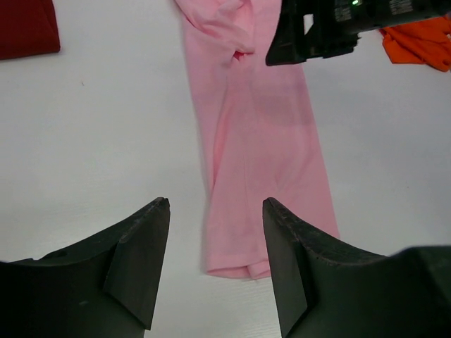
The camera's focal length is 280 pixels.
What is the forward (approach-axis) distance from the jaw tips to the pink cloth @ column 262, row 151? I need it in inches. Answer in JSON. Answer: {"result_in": 8.6}
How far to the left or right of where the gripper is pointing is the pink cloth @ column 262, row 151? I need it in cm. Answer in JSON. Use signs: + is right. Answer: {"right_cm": 6.1}
